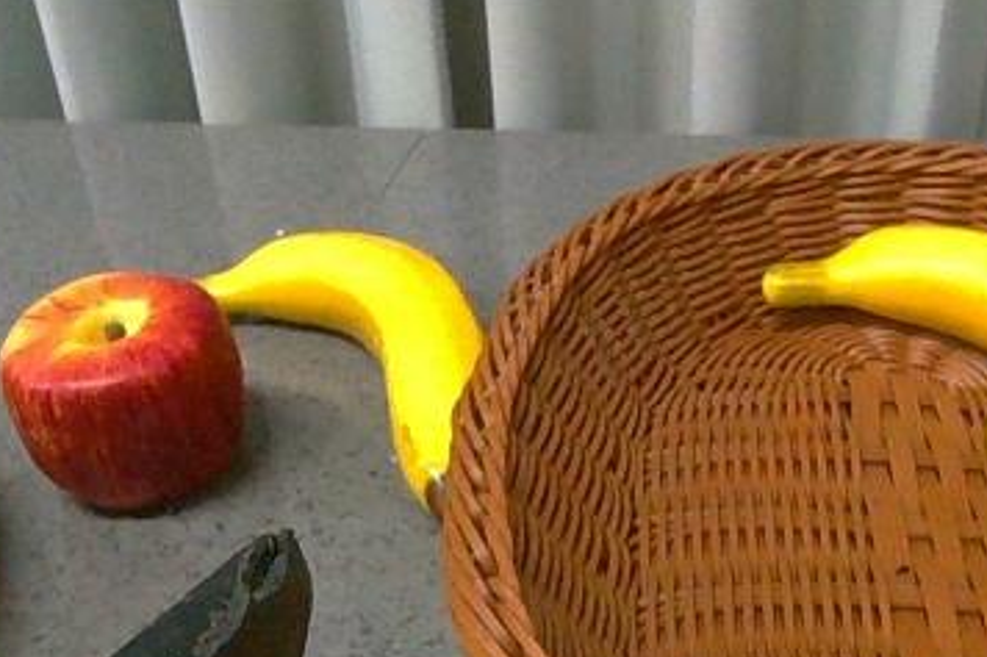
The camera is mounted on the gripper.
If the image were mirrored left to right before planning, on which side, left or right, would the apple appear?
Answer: Right.
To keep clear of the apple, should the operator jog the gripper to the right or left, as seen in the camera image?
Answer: Right.
